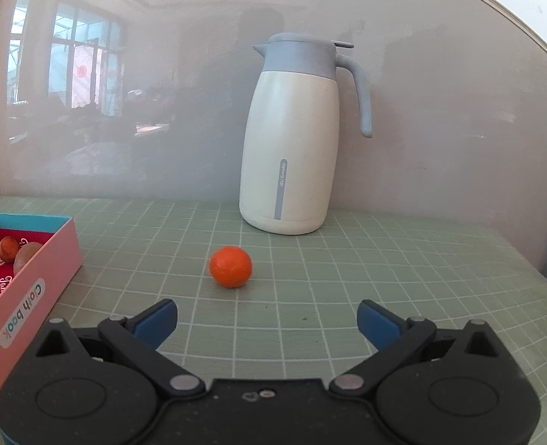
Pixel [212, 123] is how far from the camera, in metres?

0.426 m

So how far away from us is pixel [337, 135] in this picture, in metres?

0.348 m

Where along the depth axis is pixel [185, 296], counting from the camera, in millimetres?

240 mm

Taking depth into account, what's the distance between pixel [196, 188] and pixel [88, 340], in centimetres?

41.6 cm

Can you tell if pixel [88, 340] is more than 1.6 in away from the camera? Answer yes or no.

yes

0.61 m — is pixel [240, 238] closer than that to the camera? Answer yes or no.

yes

